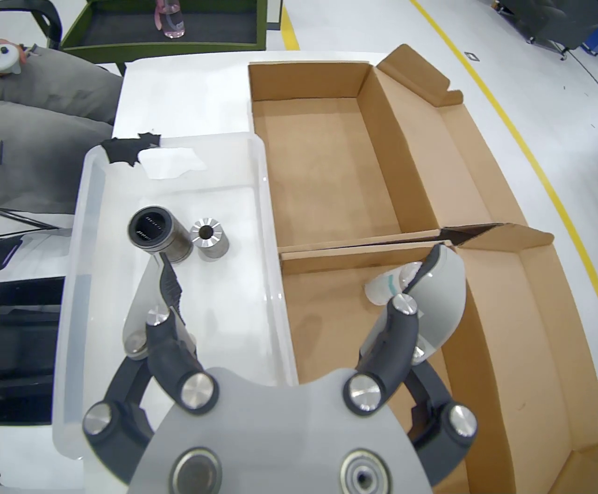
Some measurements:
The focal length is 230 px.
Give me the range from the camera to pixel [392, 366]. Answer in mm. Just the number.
68
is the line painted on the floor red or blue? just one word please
yellow
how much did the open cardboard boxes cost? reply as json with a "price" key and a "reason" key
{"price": null, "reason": "can't tell the price from a photo"}
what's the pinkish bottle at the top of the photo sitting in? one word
tray
